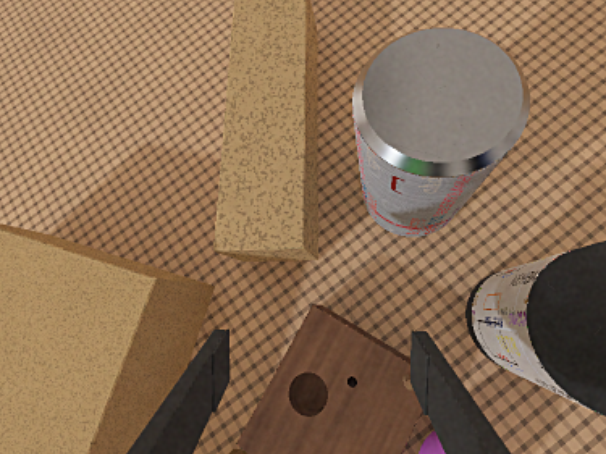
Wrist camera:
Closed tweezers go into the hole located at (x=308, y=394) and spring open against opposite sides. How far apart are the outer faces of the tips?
2cm.
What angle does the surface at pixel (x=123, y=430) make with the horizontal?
90 deg.
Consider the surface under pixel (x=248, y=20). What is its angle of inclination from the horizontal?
0 deg.
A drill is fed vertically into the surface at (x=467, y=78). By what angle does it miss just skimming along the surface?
90 deg.
